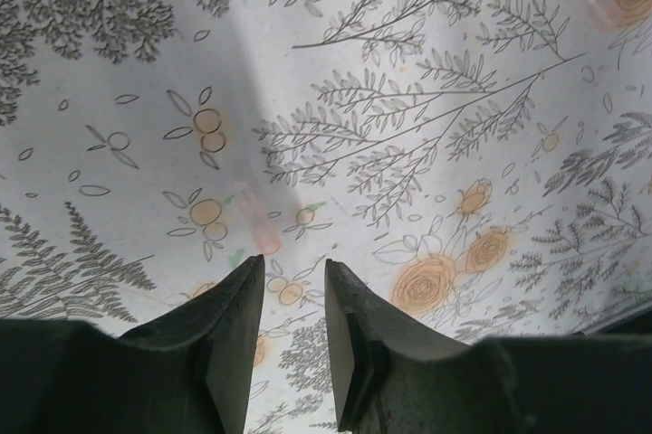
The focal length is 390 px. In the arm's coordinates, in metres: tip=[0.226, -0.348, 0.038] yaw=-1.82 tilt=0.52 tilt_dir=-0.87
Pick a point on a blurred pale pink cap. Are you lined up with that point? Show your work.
Blurred pale pink cap: pixel (259, 218)
Where the gripper would land: (272, 238)
Error right in the picture ≈ -0.006 m
Error up in the picture ≈ 0.010 m
Picture right, in the arm's axes = (cos(yaw), sin(yaw)) = (cos(-1.82), sin(-1.82)) = (-0.247, -0.969)
Picture up, in the arm's axes = (-sin(yaw), cos(yaw)) = (0.969, -0.247)
Move = error right * picture right + error up * picture up = -0.006 * (-0.247, -0.969) + 0.010 * (0.969, -0.247) = (0.011, 0.003) m
Goal = tip + move = (0.226, -0.348) + (0.011, 0.003) = (0.237, -0.345) m
Distance to move = sqrt(0.011^2 + 0.003^2) = 0.011 m
Lined up (within 0.02 m)? 0.011 < 0.02, so yes
